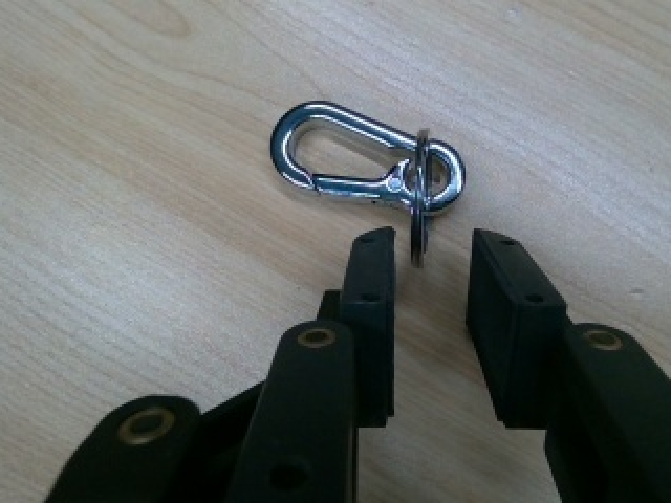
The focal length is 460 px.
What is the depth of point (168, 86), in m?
0.118
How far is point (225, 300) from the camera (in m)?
0.112
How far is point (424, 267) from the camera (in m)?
0.113
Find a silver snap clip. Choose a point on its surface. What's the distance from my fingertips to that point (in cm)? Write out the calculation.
Where the fingertips would meet: at (431, 277), depth ≈ 11.2 cm
Silver snap clip: at (351, 187), depth ≈ 11.1 cm
Ahead = object depth - fingertip depth = 11.1 - 11.2 = -0.1 cm
Right of the fingertips ≈ -2.0 cm
Down from the fingertips ≈ -2.2 cm
Total distance = sqrt(ahead^2 + right^2 + down^2) = sqrt((-0.1)^2 + (-2.0)^2 + (-2.2)^2) = 3.0 cm
